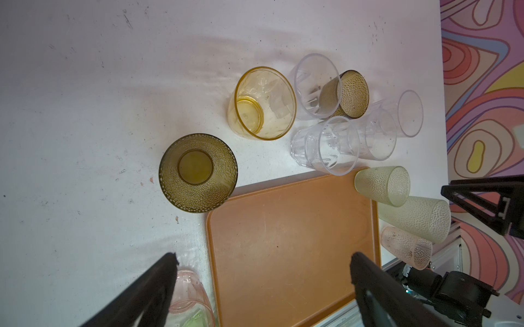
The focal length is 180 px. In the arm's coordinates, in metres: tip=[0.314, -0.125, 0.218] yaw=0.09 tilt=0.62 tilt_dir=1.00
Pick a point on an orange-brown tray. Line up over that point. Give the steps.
Orange-brown tray: at (286, 234)
Spot straight below the gripper: (207, 197)
Error right in the picture: about 0.141 m
Error up in the picture: about -0.074 m
Picture right, in the arm's axes = (cos(yaw), sin(yaw)) = (cos(0.09), sin(0.09)) = (0.996, 0.090)
Picture up, in the arm's axes = (-sin(yaw), cos(yaw)) = (-0.090, 0.996)
Move = error right * picture right + error up * picture up = 0.141 * (0.996, 0.090) + (-0.074) * (-0.090, 0.996) = (0.147, -0.061) m
New position = tip + move = (0.314, -0.125) + (0.147, -0.061) = (0.461, -0.186) m
Length of the move = sqrt(0.147^2 + (-0.061)^2) = 0.159 m
Lined up before moving (within 0.02 m)? 0.159 >= 0.02, so no
